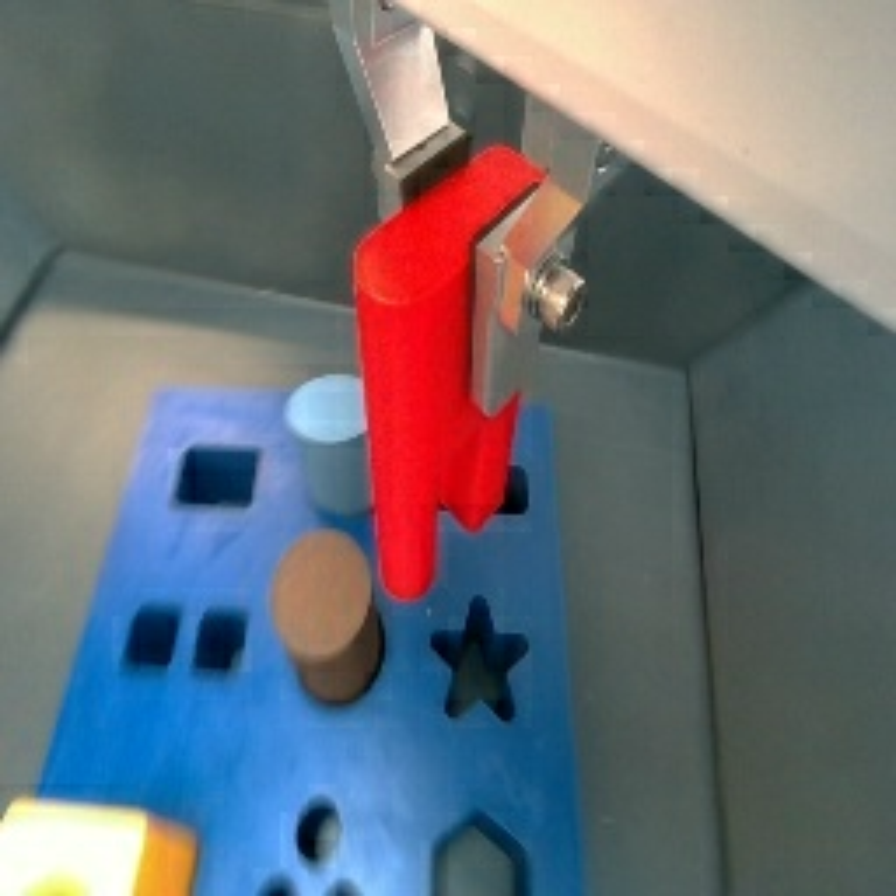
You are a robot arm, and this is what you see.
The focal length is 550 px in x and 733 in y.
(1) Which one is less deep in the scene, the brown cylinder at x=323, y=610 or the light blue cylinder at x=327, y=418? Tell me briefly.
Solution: Pretty sure it's the brown cylinder.
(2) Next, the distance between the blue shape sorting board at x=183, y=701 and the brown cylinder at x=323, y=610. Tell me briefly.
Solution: Just about 3 inches.
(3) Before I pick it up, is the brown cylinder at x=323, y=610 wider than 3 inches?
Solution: Nope
